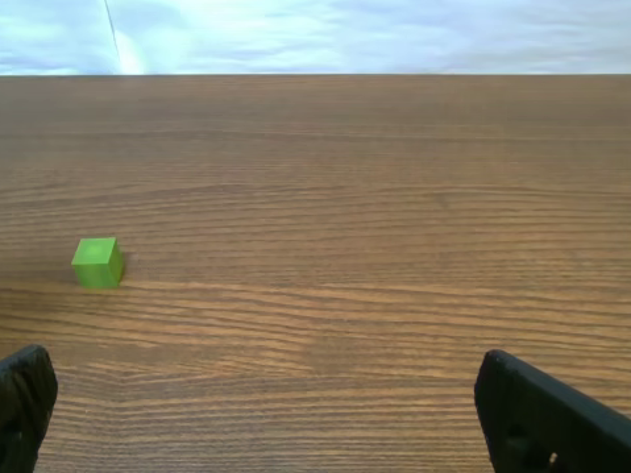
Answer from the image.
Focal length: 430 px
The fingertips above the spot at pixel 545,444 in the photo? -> yes
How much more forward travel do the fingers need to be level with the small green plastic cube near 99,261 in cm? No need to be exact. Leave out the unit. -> 19
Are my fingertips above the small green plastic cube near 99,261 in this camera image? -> no
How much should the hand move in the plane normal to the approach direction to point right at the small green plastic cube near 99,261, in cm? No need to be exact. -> left: 12, then down: 9
